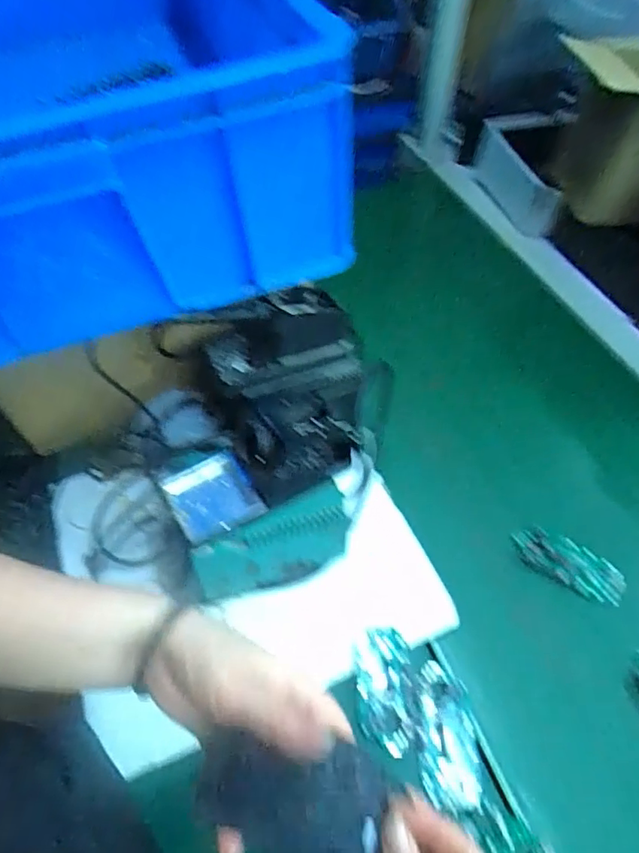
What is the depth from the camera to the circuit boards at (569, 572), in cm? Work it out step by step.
Edges: (512, 534), (623, 596)
Real size across the view ≈ 12.7 cm
Size in pixels = √((623 − 512)² + (596 − 534)²) = 127 px
Focal length ≈ 550 px
Distance from the camera = focal length × real size ÷ size in pixels = 550 × 12.7 ÷ 127 = 55.0 cm
